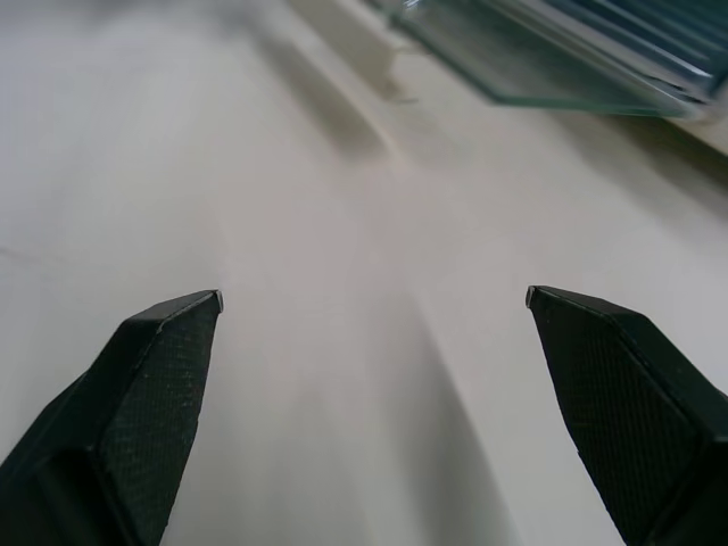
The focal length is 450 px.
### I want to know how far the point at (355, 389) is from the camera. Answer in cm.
Estimated at 13.1 cm.

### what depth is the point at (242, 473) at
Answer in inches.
4.4 in or so.

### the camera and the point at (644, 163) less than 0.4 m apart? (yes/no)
Yes.

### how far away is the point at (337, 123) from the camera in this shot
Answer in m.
That's 0.235 m.

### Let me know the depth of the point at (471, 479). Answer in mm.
117 mm.

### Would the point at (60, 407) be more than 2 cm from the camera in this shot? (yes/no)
Yes.

